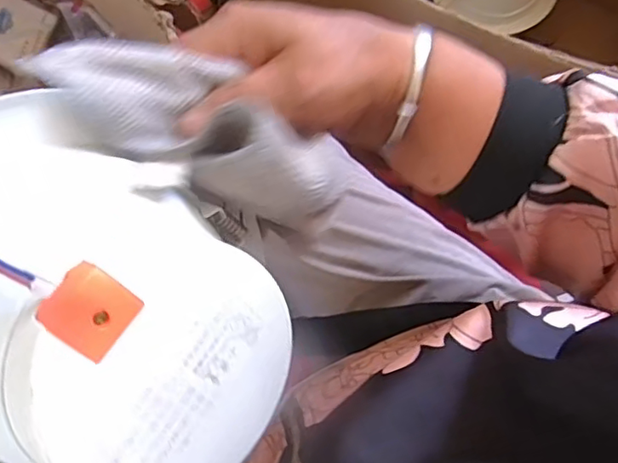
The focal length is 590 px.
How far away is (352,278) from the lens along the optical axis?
1.426ft

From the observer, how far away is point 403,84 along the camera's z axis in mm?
291

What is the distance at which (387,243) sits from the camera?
17.46 inches

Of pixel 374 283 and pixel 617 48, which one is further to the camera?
pixel 617 48

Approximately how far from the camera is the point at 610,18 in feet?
3.22

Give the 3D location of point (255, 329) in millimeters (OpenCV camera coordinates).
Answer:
(-20, 36, 210)

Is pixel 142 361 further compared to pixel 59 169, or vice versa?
pixel 59 169

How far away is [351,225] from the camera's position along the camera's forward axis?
445 mm

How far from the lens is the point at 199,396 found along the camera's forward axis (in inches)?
7.77

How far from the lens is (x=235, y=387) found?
0.679ft

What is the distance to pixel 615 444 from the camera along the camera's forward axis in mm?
186

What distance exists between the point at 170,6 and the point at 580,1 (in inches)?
28.48

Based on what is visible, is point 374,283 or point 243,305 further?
point 374,283

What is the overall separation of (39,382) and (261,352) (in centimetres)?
7.8

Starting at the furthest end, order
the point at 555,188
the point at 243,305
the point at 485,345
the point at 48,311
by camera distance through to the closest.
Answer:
the point at 555,188, the point at 485,345, the point at 243,305, the point at 48,311

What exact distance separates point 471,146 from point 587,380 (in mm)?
142

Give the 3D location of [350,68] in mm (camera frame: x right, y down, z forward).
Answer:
(18, -71, 268)

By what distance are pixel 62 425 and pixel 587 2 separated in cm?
106.6

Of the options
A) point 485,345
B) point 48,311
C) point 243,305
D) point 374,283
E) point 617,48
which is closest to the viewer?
point 48,311

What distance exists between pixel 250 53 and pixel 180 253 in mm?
105

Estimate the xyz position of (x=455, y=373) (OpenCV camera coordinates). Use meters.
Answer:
(0.063, 0.062, 0.254)

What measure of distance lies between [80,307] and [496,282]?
13.73 inches

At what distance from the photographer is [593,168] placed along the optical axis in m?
0.30
